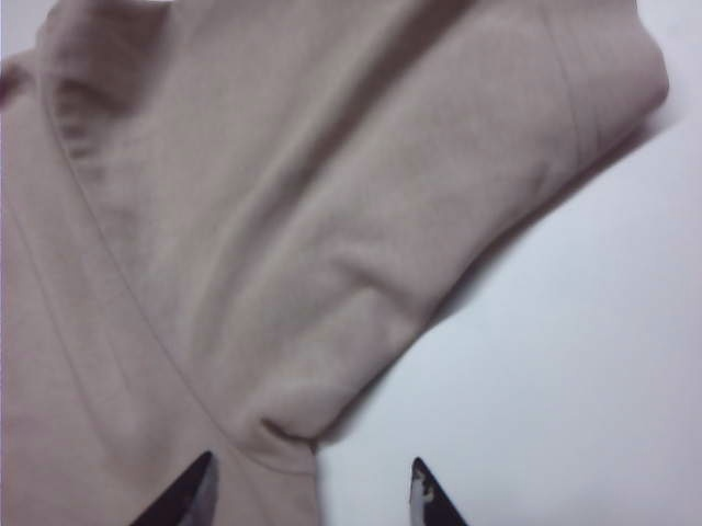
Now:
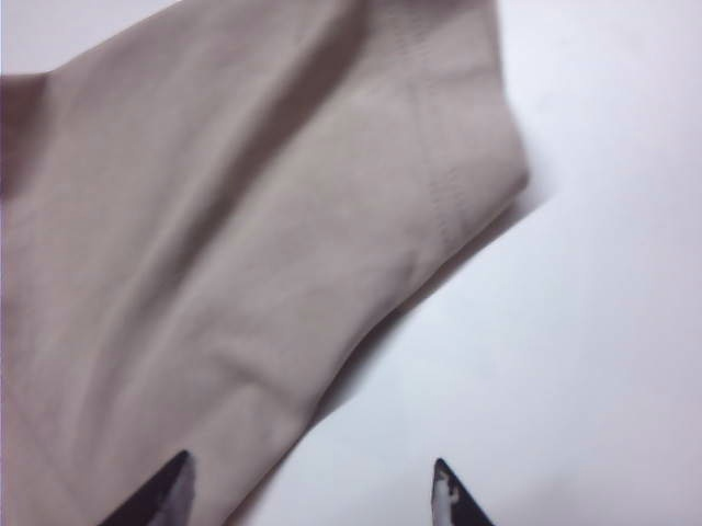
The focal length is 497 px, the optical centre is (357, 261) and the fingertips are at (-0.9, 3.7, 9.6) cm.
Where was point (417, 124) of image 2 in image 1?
[551, 43]
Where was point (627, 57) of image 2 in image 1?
out of view
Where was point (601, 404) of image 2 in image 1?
out of view
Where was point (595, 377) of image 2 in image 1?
out of view
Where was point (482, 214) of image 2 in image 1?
[618, 126]
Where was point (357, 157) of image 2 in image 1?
[487, 75]
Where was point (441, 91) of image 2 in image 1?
[576, 14]
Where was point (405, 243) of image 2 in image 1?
[537, 155]
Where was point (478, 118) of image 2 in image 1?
[615, 38]
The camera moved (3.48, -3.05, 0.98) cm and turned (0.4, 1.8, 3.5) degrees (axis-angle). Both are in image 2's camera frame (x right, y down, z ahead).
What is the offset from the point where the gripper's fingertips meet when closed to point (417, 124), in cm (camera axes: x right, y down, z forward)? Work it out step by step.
Same point in image 1: (551, 43)
Lens distortion: small
Corrected for the turn = (551, 43) rotated by (-0.4, -1.8, -3.5) degrees = (519, 39)
Parallax in x = 519 - 417 = 102 px
Pixels from centre = 519 - 357 = 162 px
Depth = (focal length · move right - pixels from centre · move ahead) / parallax = (497 · 3.48 - 162 · 0.98) / 102 = (1729.56 - 158.76) / 102 = 1570.8 / 102 = 15.4 cm
Right of the camera = (x - centre x) · depth / focal length = (417 - 357) · 15.4 / 497 = 1.9 cm
Down from the camera = (y - centre y) · depth / focal length = (124 - 261) · 15.4 / 497 = -4.2 cm
Offset = (right, down, depth) - fingertips = (1.9, -4.2, 15.4) - (-0.9, 3.7, 9.6) = (2.8, -7.9, 5.8) cm
Between the fingers? no
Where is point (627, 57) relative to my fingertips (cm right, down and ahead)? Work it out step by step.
Same point in image 1: out of view, so can't triangulate
Depth by eye ≈ 13.6 cm
Right of the camera = (x - centre x) · depth / focal length = (627 - 357) · 13.6 / 497 = 7.4 cm
Down from the camera = (y - centre y) · depth / focal length = (57 - 261) · 13.6 / 497 = -5.6 cm
Offset = (right, down, depth) - fingertips = (7.4, -5.6, 13.6) - (-0.9, 3.7, 9.6) = (8.3, -9.3, 4.0) cm
Between the fingers? no
